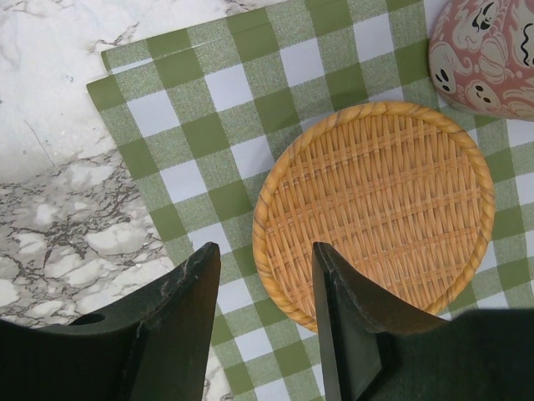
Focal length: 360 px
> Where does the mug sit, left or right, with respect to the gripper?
right
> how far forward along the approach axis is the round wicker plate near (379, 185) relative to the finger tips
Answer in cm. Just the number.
9.3
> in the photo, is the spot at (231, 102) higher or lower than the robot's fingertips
higher
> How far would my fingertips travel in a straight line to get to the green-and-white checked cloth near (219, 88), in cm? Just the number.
12.8
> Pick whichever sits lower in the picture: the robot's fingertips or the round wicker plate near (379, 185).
the robot's fingertips
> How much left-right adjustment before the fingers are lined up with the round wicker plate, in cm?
7.4 right
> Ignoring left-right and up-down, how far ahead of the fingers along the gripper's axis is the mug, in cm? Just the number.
7.2
